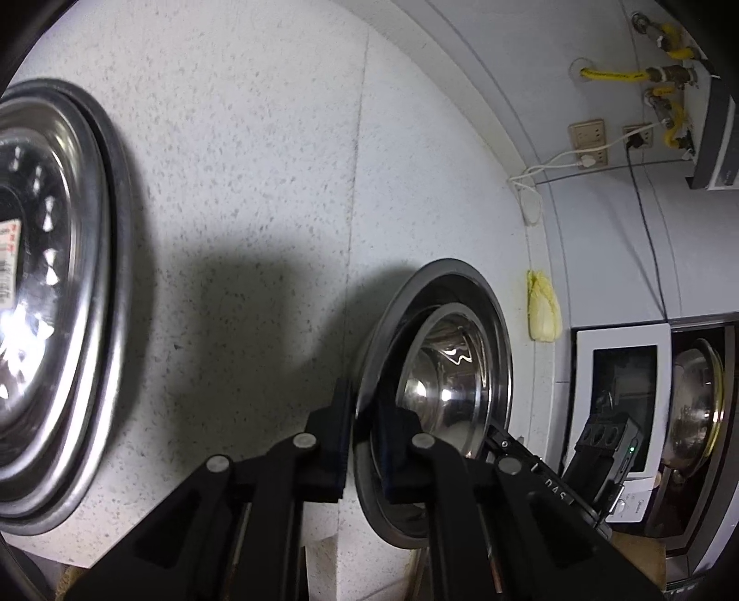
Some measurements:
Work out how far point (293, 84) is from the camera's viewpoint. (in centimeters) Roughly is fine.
16
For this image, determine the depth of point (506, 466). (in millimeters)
64
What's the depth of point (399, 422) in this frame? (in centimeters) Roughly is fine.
9
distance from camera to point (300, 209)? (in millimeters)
158
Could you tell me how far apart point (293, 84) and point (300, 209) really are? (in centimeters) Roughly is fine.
11
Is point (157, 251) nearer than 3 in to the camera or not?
No.
